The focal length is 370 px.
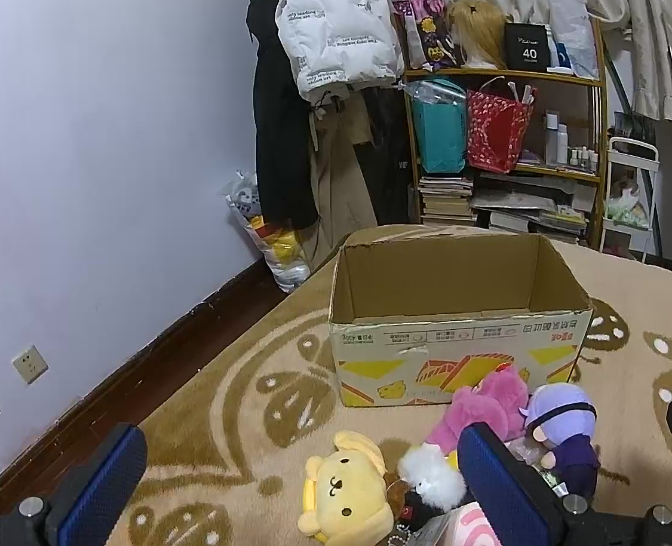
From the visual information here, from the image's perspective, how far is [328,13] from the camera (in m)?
0.827

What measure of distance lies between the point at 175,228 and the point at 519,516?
1.231m

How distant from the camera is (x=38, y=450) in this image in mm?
721

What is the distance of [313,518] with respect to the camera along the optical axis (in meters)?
0.219

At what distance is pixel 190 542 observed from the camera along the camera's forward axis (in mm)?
227

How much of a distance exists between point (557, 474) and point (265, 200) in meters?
1.145

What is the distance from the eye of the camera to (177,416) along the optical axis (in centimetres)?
37.3

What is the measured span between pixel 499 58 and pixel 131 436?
52.34 inches

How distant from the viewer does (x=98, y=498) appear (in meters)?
0.060

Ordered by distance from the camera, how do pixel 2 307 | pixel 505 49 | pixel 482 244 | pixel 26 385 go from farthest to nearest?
1. pixel 505 49
2. pixel 26 385
3. pixel 2 307
4. pixel 482 244

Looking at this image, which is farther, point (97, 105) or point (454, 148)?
point (454, 148)

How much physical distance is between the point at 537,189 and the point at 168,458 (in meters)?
1.317

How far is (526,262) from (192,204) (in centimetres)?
107.3

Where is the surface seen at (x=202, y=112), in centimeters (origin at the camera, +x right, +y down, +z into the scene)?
(-44.6, -57.4, 113.8)

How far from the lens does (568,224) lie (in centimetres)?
110.3

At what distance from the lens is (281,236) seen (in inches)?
50.90

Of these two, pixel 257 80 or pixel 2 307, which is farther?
pixel 257 80

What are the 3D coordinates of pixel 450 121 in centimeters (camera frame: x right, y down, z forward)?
(36.5, -48.5, 106.4)

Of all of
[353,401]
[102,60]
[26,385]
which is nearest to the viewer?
[353,401]

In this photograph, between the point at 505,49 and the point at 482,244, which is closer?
the point at 482,244

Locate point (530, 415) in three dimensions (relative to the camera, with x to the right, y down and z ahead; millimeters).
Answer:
(164, 111, 258)

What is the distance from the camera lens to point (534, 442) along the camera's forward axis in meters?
0.260

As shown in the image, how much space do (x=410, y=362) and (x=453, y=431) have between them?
0.074m
